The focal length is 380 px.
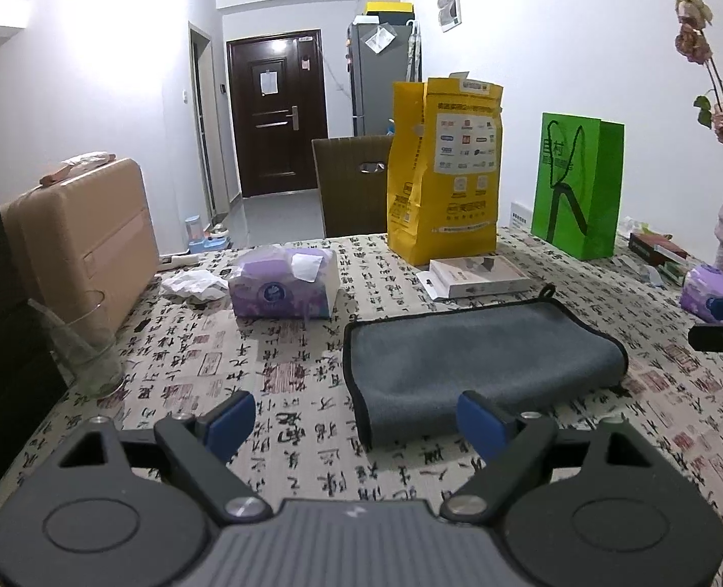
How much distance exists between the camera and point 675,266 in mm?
549

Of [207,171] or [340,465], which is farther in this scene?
[207,171]

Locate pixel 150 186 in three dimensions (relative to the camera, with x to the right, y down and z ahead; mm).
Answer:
(-1581, -817, 2460)

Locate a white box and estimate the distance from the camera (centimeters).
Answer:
[476, 278], 52.8 centimeters

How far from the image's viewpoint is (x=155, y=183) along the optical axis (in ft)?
8.08

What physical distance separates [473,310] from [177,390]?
37.0cm

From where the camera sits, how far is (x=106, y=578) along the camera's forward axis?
3.3 cm

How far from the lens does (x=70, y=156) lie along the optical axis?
218.4 cm

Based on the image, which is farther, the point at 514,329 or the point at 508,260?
the point at 508,260

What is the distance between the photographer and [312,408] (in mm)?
348

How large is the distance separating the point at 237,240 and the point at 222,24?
3.00m

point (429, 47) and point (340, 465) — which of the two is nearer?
point (340, 465)

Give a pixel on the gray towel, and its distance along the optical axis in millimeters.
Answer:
[481,356], 379 millimeters

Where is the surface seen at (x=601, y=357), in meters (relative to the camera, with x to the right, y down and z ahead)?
(0.247, 0.064, 0.331)

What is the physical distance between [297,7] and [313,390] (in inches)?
193.80

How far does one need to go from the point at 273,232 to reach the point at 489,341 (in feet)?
10.26

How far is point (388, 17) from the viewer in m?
2.58

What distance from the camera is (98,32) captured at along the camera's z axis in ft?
6.02

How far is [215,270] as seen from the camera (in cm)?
66.1
